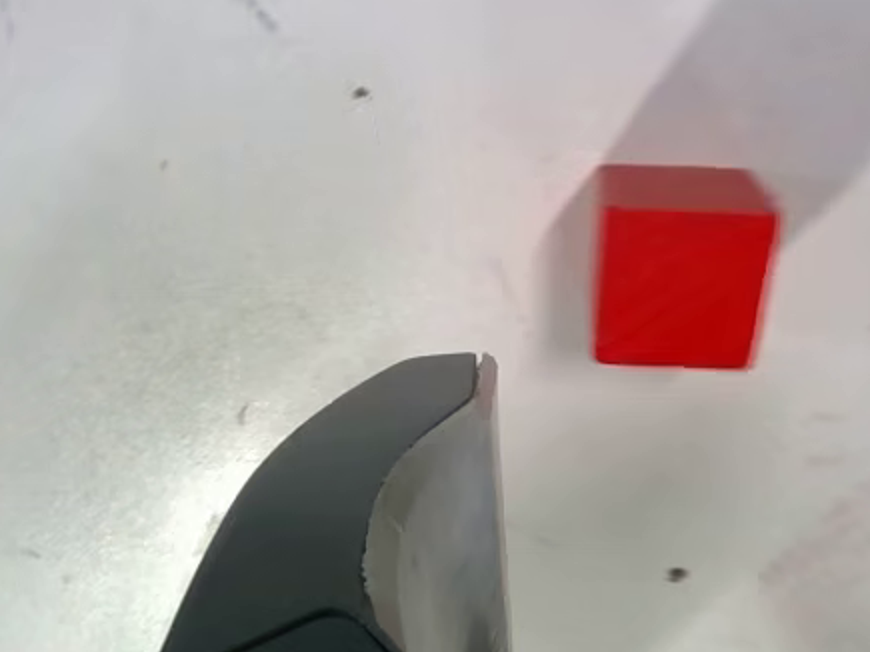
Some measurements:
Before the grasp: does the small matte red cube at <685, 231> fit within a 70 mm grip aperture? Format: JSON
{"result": true}
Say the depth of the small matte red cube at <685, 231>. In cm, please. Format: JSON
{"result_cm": 17}
